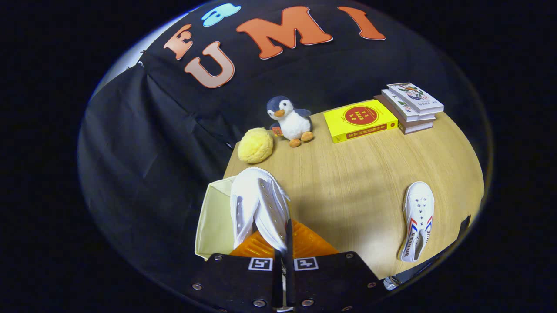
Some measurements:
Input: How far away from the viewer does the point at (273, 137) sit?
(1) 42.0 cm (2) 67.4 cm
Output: (2)
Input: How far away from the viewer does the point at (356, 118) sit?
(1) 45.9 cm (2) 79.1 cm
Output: (1)
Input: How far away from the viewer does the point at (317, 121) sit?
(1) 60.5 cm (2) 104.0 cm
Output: (1)
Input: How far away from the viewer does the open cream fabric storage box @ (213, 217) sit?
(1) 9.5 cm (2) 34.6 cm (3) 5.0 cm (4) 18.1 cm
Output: (2)
